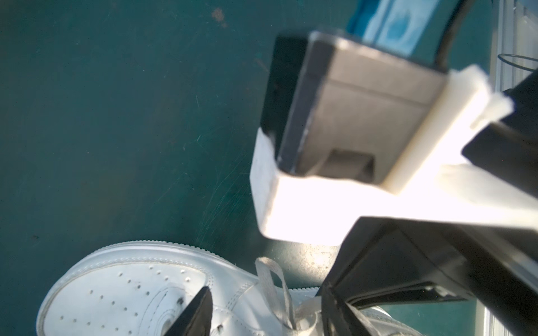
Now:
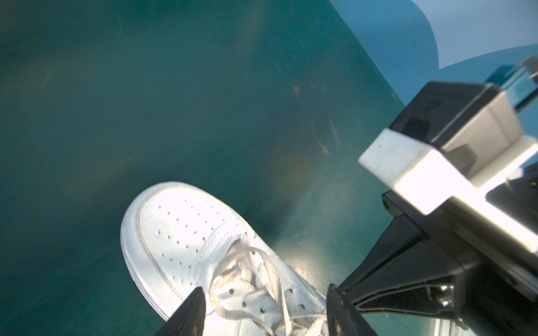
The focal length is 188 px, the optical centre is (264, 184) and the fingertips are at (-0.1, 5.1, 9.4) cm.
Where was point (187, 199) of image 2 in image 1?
[92, 289]
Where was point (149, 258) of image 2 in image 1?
out of view
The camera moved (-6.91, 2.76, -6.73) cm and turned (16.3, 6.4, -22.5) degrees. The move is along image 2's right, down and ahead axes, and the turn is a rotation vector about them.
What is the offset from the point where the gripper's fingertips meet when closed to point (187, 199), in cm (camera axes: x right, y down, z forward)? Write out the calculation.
Same point in image 1: (92, 289)
Lens distortion: small
Corrected for the turn = (92, 289) rotated by (-16.3, -6.4, 22.5) degrees = (-41, 282)
Shift in x = -41 - 187 = -228 px
Pixels from centre = -41 - 264 = -305 px
Depth = (focal length × move right - pixels from centre × move ahead) / shift = (188 × (-6.91) - (-305) × (-6.73)) / (-228) = (-1299.08 - 2052.65) / (-228) = -3351.73 / (-228) = 14.7 cm
Right of the camera = (x - centre x) × depth / focal length = (187 - 264) × 14.7 / 188 = -6.0 cm
Down from the camera = (y - centre y) × depth / focal length = (199 - 184) × 14.7 / 188 = 1.2 cm
From the fingertips = (right, down, depth) - fingertips = (-6.0, 1.2, 14.7) - (-0.1, 5.1, 9.4) = (-5.9, -3.9, 5.3) cm
Is that point where the fingertips would close? no
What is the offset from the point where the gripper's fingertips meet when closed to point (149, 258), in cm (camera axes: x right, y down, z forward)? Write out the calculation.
Same point in image 1: out of view, so can't triangulate
Depth ≈ 13.7 cm
Right of the camera ≈ -8.4 cm
Down from the camera ≈ 5.0 cm
From the fingertips = (right, down, depth) - fingertips = (-8.4, 5.0, 13.7) - (-0.1, 5.1, 9.4) = (-8.3, -0.1, 4.3) cm
Is that point where the fingertips would close? no
